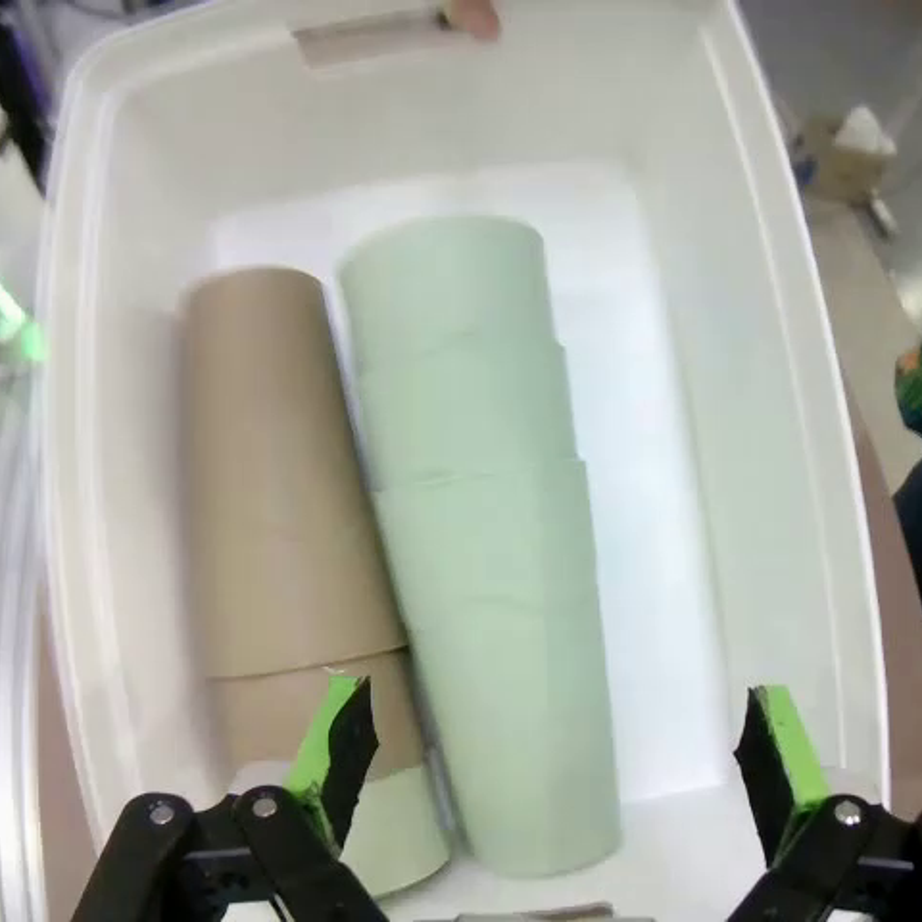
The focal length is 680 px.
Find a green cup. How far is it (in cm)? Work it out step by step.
Location: (467, 408)
Edge pixels: (456, 340), (475, 473)
Apparent size = √((475 − 456)² + (473 − 340)²) = 134 px
Physical size ≈ 4.2 cm
Distance from the camera = focal length × physical size / apparent size = 680 × 4.2 / 134 = 21.3 cm
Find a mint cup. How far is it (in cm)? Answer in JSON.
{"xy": [429, 283], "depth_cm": 21.2}
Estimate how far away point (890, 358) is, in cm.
171.2
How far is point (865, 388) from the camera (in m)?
1.648
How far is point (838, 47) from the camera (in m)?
2.481
